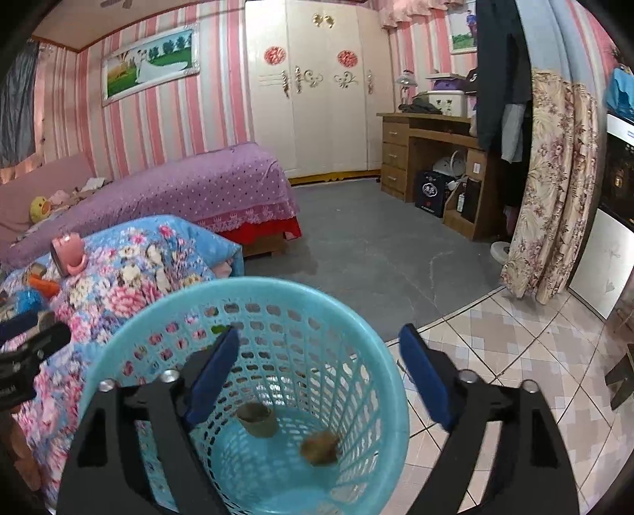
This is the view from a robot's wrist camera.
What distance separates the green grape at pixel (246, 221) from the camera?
Not in frame
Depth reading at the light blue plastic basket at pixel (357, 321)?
17.5 centimetres
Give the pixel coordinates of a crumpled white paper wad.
Can't see any crumpled white paper wad
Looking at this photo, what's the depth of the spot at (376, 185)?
230.8 centimetres
